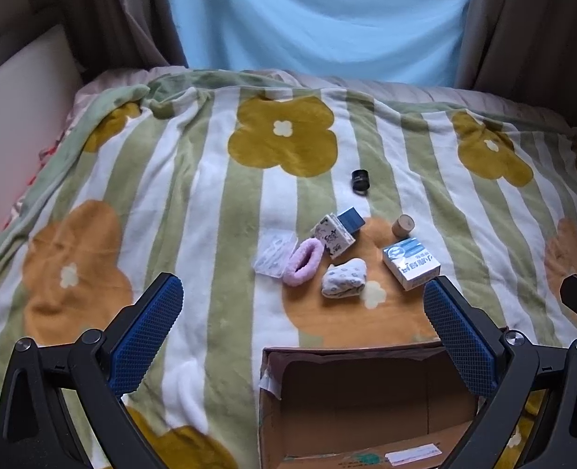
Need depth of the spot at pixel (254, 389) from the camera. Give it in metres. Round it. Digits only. 0.39
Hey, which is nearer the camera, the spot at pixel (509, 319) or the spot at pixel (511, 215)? spot at pixel (509, 319)
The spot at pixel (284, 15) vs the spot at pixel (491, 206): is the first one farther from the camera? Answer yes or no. yes
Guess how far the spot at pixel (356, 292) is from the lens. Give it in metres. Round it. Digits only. 0.45
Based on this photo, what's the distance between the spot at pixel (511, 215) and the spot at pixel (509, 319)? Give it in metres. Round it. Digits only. 0.25
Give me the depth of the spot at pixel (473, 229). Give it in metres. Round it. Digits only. 0.50
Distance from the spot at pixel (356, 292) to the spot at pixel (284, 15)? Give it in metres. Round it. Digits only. 0.75
